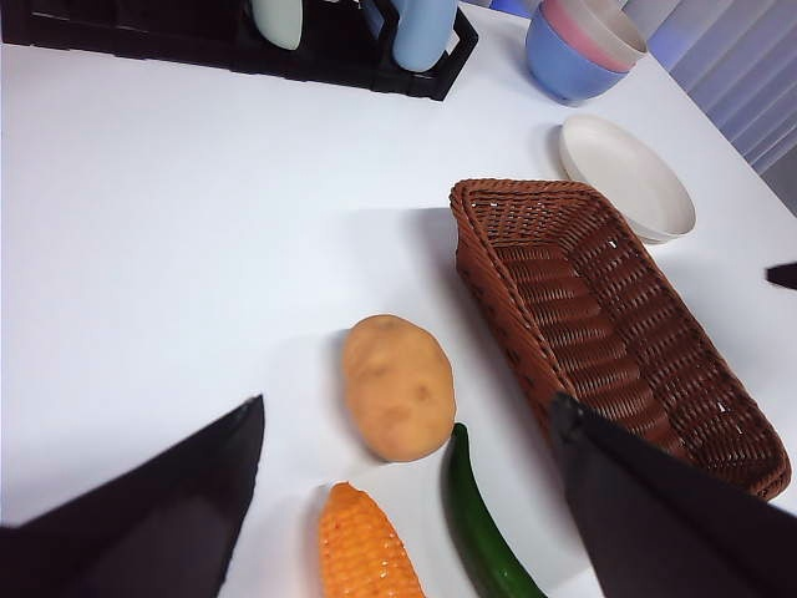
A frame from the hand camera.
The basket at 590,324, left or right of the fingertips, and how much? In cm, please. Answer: It comes to 15.8 centimetres to the right.
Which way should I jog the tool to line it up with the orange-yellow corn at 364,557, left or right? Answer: Left, I think.
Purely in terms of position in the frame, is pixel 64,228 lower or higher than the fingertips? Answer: Pixel 64,228 is higher in the frame.
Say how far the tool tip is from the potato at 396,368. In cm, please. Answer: About 18.3 centimetres from the potato at 396,368.
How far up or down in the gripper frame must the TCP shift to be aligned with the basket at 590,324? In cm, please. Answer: The gripper's vertical error to the basket at 590,324, expressed in its own frame, is 11.9 centimetres down.
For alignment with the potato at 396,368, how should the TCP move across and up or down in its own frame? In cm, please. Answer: Shift 0.6 centimetres to the left and 7.4 centimetres down.
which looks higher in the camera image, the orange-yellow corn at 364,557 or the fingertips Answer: The fingertips are higher in the camera image.
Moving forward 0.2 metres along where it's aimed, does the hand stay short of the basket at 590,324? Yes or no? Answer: Yes
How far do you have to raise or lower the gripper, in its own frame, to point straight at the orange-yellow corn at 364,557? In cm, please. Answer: Move the gripper 13.0 centimetres down.
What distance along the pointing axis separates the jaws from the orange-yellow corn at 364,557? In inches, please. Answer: 3.4 inches in the pointing direction.
